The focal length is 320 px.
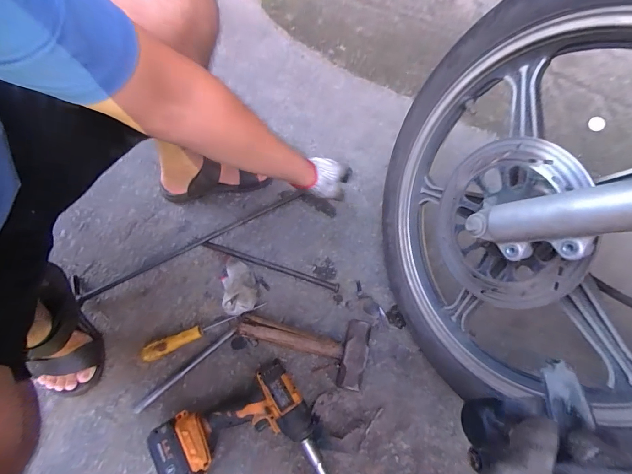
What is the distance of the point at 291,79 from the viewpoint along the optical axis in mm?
951

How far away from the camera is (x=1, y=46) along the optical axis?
0.670ft

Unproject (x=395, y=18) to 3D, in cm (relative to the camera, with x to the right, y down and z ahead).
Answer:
(24.4, -67.2, 98.5)

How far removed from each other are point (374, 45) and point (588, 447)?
103.4 cm

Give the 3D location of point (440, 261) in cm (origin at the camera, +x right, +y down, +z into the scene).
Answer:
(28.3, 5.5, 73.0)

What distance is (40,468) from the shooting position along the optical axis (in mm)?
552

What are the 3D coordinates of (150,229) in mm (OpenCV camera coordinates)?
(-380, -17, 737)

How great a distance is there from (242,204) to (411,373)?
1.700ft

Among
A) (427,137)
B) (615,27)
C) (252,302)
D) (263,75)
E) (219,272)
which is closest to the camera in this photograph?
(615,27)

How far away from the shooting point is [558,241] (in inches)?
12.71

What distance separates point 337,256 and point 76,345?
0.526 m

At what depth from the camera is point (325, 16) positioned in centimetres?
103.1

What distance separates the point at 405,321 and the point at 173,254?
515mm

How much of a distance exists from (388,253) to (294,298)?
22.3 cm

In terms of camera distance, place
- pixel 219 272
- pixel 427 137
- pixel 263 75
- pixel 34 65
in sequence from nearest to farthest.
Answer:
pixel 34 65
pixel 427 137
pixel 219 272
pixel 263 75

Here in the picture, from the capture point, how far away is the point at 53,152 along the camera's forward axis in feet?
1.492

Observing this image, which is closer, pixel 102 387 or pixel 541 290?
pixel 541 290

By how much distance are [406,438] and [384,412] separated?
0.055m

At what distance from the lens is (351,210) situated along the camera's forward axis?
77.3 cm

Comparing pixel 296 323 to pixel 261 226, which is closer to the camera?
pixel 296 323

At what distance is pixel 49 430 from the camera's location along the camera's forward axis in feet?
1.880

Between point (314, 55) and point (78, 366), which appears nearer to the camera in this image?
point (78, 366)

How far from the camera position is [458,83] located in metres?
0.492
